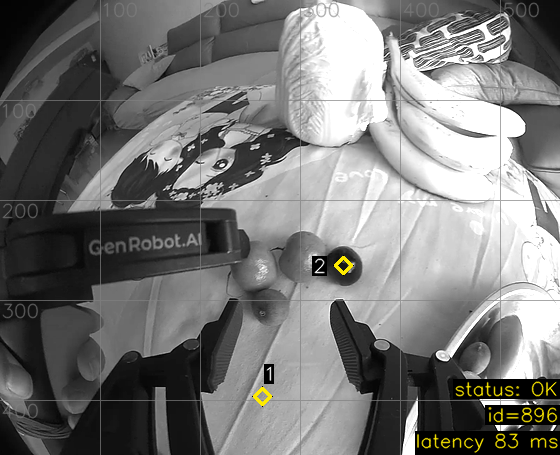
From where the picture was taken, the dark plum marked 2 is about 142 mm away.
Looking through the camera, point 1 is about 121 mm away.
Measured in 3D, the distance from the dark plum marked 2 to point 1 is 108 mm.
